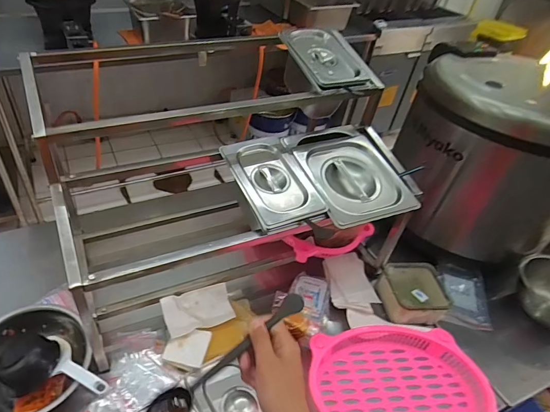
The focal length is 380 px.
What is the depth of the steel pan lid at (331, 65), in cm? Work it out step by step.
Edges: (279, 34), (383, 88)
Physical span ≈ 21.8 cm
Span in pixels = √((383 - 279)² + (88 - 34)²) = 117 px
Distance = focal length × physical span / span in pixels = 380 × 21.8 / 117 = 70.8 cm
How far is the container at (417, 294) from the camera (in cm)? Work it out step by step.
Edges: (377, 294), (447, 294)
Physical span ≈ 13.6 cm
Span in pixels = 447 - 377 = 70 px
Distance = focal length × physical span / span in pixels = 380 × 13.6 / 70 = 73.8 cm
